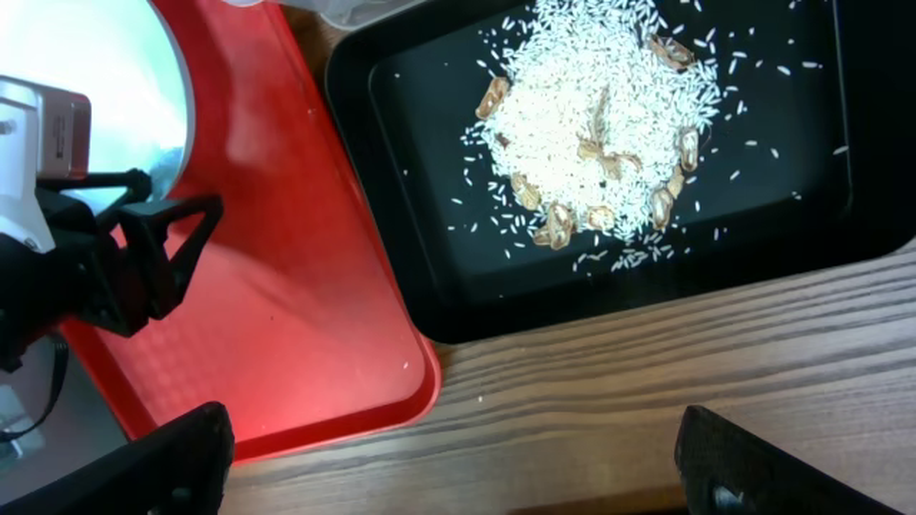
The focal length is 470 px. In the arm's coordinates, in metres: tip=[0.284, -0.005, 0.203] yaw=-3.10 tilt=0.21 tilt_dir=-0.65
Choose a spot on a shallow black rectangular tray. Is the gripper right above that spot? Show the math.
Shallow black rectangular tray: pixel (408, 80)
Going straight down, the gripper lands at: (508, 215)
Gap right in the image ≈ -0.063 m
Gap up in the image ≈ 0.080 m
Image right, in the arm's axes = (cos(yaw), sin(yaw)) = (cos(-3.10), sin(-3.10)) = (-0.999, -0.042)
Image up, in the arm's axes = (-sin(yaw), cos(yaw)) = (0.042, -0.999)
Move = gap right * image right + gap up * image up = -0.063 * (-0.999, -0.042) + 0.080 * (0.042, -0.999) = (0.066, -0.077) m
Target = tip + move = (0.284, -0.005) + (0.066, -0.077) = (0.350, -0.082) m
Length of the move = sqrt(0.066^2 + (-0.077)^2) = 0.101 m
Lined up (within 0.02 m)? 0.101 >= 0.02, so no
